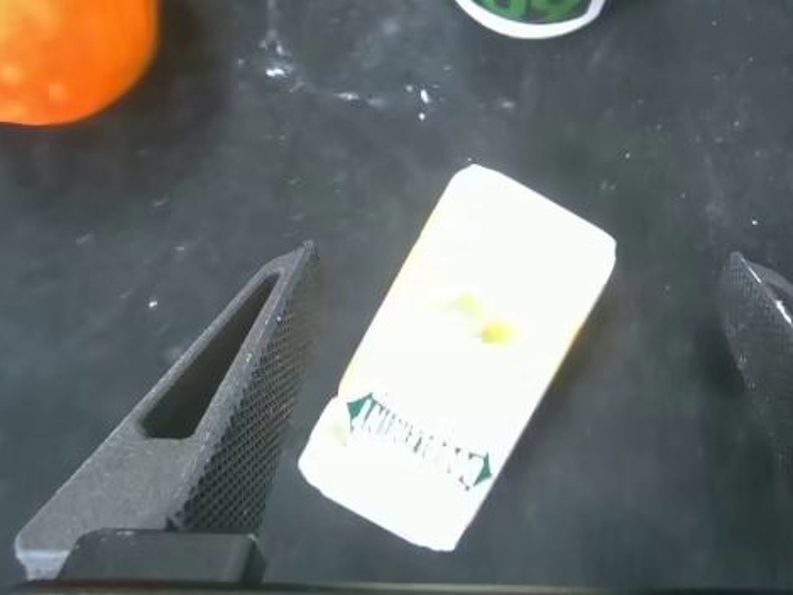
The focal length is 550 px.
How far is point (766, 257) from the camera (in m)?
0.16
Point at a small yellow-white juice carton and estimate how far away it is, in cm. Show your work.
Position in the image: (465, 376)
Edge pixels: (367, 520), (546, 199)
Span in the image = √((546 − 367)² + (520 − 199)²) = 368 px
True span ≈ 8.0 cm
Depth = focal length × true span / span in the image = 550 × 8.0 / 368 = 12.0 cm
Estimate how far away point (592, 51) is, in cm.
15.6
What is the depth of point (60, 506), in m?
0.07
